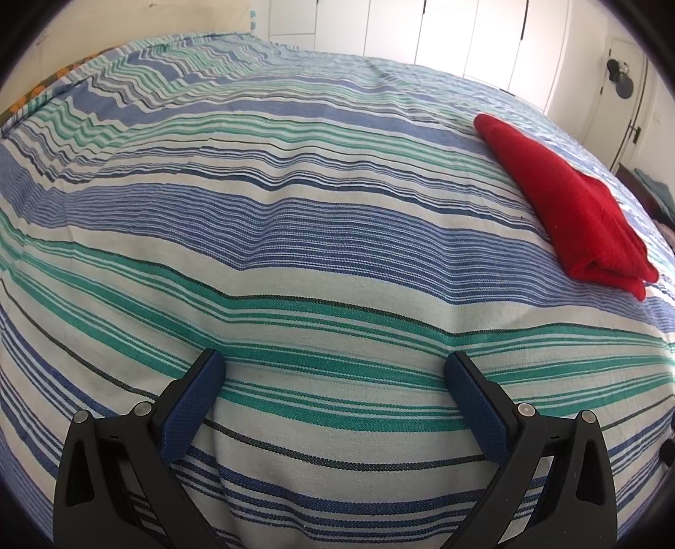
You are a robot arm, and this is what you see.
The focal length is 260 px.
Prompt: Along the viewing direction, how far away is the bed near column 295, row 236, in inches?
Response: 4.8 inches

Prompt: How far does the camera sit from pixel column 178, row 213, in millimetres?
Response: 127 millimetres

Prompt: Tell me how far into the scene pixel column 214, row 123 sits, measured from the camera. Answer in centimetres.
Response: 21.5 centimetres

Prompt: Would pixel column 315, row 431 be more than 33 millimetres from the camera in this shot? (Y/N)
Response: Y

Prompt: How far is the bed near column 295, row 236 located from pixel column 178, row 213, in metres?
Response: 0.073 metres

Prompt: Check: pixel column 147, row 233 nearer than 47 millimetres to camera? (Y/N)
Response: N

